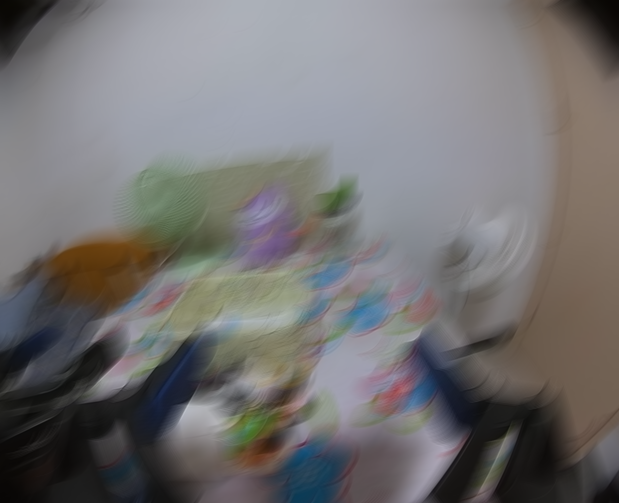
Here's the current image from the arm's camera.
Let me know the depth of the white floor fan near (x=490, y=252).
611 mm.
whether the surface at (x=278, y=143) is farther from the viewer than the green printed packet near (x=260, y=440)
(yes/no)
Yes.
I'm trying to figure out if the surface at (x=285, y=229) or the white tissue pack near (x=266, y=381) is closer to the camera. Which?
The white tissue pack near (x=266, y=381).
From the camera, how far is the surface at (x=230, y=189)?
724 mm.
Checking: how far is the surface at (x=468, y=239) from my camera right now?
627 mm.
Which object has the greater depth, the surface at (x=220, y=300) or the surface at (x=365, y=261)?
The surface at (x=365, y=261).
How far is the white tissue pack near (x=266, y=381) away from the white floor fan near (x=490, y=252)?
736 mm.
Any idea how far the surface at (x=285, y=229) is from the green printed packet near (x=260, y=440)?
547 mm.
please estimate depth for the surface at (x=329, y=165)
712 mm.
